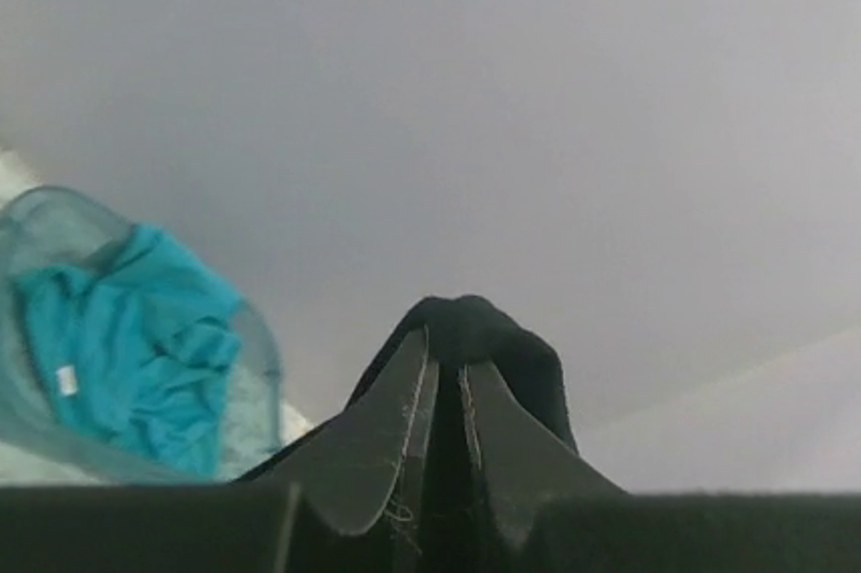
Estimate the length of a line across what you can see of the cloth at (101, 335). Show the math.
Actual span ~ 22.3 cm
Edge pixels: (23, 320), (233, 362)
Span in pixels = sqrt((233 - 23)**2 + (362 - 320)**2) = 214 px
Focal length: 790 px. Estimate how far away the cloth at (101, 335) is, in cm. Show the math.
Distance = focal length * actual span / span in pixels = 790 * 22.3 / 214 = 82.3 cm
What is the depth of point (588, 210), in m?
0.940
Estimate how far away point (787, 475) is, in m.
1.031
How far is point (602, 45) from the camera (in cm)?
80.7
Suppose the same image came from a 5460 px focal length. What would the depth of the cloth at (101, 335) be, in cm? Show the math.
Distance = focal length * actual span / span in pixels = 5460 * 22.3 / 214 = 569.0 cm
